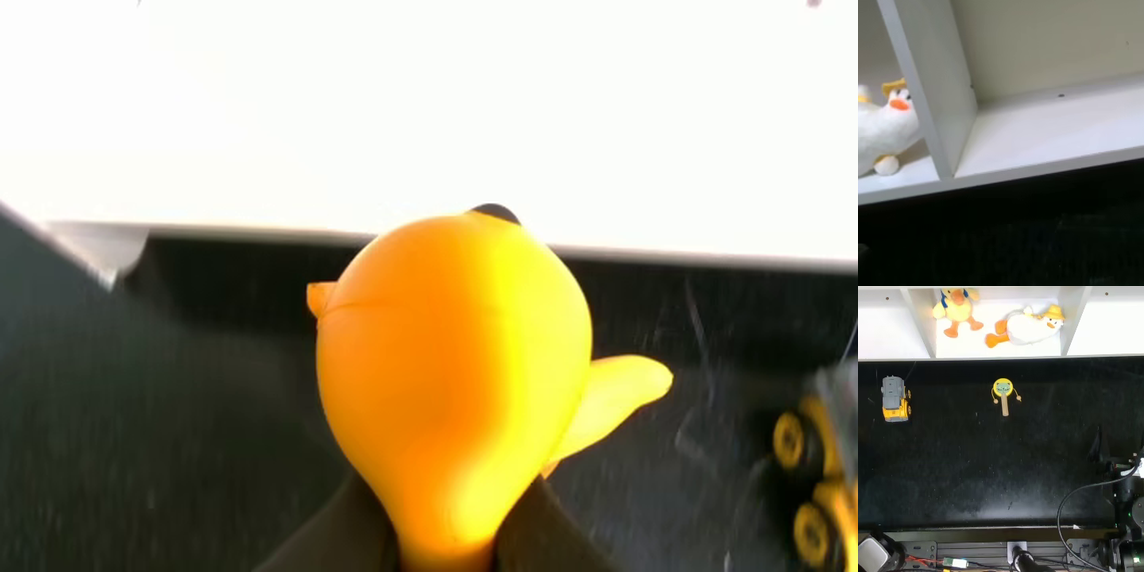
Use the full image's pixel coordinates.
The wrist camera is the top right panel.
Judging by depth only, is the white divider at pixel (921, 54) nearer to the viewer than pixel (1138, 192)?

Yes

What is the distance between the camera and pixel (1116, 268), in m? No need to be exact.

0.30 m

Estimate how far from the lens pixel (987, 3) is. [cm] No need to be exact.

43 cm

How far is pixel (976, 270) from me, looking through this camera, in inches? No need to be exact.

13 in

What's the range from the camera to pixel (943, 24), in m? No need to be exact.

0.38 m

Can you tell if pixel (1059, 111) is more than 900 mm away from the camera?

No

